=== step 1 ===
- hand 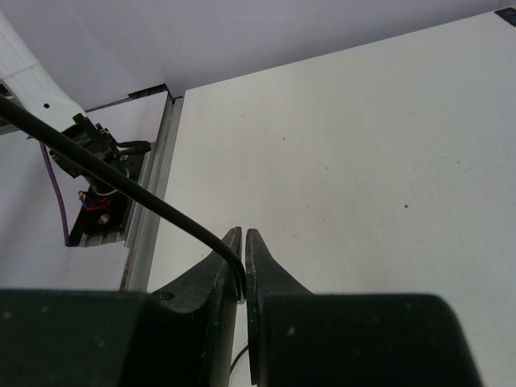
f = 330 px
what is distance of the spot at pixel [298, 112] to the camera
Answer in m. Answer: 0.60 m.
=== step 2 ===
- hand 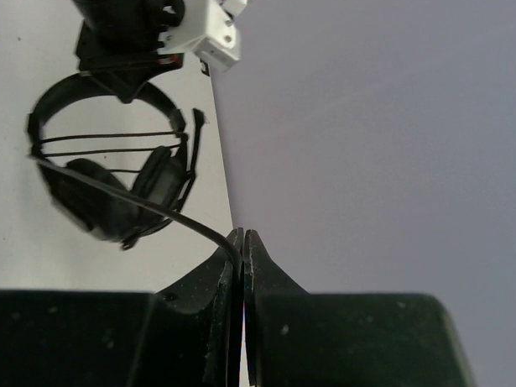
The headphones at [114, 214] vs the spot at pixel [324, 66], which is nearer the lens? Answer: The headphones at [114, 214].
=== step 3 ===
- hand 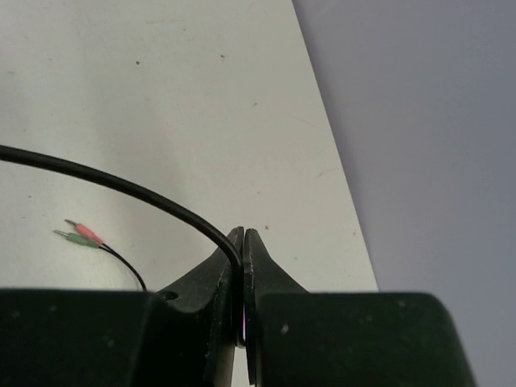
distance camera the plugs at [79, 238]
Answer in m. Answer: 0.37 m.
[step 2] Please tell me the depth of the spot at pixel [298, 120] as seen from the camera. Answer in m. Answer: 0.81 m.
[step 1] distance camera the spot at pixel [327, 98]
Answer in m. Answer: 0.61 m.
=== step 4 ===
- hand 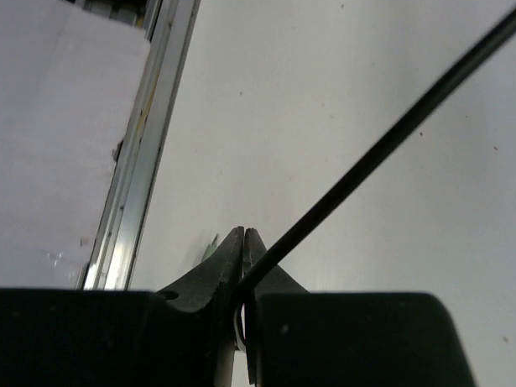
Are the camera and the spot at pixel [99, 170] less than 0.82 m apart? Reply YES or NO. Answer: YES.
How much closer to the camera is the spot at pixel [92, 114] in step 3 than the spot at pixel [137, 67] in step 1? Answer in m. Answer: 0.35 m.
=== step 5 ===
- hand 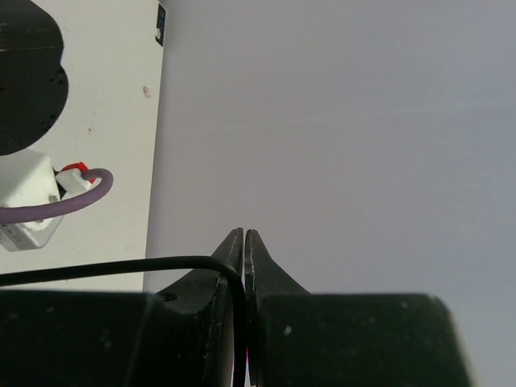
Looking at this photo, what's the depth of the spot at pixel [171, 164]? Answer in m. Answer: 0.83 m.
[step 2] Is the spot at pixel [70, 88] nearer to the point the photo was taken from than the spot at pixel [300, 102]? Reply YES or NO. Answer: YES.
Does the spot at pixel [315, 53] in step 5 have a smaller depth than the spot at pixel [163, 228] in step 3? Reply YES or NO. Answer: NO.
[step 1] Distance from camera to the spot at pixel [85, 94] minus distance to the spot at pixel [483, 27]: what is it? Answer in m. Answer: 0.16 m.
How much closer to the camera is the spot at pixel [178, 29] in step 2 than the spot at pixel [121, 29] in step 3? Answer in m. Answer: 0.15 m.
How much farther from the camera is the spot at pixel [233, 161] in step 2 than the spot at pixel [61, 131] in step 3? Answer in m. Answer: 0.53 m.
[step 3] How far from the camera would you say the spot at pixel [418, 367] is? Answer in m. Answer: 0.03 m.
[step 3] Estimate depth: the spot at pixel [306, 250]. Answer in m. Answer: 0.55 m.
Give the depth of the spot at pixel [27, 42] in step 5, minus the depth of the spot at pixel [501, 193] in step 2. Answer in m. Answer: -0.42 m.
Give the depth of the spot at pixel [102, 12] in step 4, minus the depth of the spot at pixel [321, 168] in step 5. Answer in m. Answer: -0.31 m.
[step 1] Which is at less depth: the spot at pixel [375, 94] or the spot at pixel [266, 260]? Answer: The spot at pixel [266, 260].
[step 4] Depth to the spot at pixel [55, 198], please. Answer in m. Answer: 0.33 m.
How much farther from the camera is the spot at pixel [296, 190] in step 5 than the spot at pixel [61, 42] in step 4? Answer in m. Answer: 0.34 m.
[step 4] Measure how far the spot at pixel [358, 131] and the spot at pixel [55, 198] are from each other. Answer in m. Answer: 0.38 m.
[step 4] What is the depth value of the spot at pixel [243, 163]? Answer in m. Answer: 0.40 m.
